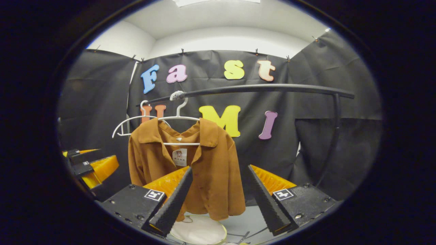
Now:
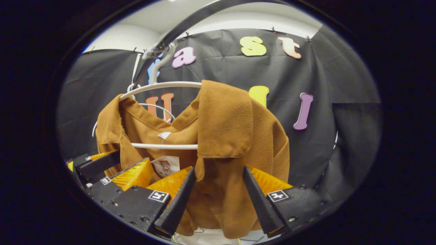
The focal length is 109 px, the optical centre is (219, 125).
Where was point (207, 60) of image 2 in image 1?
[196, 80]
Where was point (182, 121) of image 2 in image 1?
[188, 133]
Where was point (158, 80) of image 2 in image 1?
[152, 91]
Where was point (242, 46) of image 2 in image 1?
[225, 70]
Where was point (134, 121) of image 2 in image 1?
[163, 131]
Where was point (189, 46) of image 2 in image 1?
[182, 64]
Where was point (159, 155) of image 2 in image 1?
[176, 148]
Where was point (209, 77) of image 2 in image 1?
[196, 95]
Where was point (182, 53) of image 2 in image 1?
[175, 70]
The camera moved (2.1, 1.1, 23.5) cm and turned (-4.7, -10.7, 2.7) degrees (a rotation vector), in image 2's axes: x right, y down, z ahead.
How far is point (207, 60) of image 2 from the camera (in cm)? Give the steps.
Match in image 1: (196, 80)
Lens distortion: too large to triangulate
Depth ~ 71.2 cm
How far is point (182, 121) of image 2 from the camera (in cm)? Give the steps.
Match in image 1: (188, 133)
Lens distortion: small
Corrected for the turn = (188, 133) rotated by (4.7, 10.7, -2.7) degrees = (209, 125)
Shift in x = 209 - 182 = 27 px
Pixels from centre = 209 - 219 = -10 px
Depth = (focal length * move right - pixels from centre * move ahead) / shift = (109 * 2.1 - (-10) * 23.5) / 27 = (228.9 - (-235)) / 27 = 463.9 / 27 = 17.2 cm
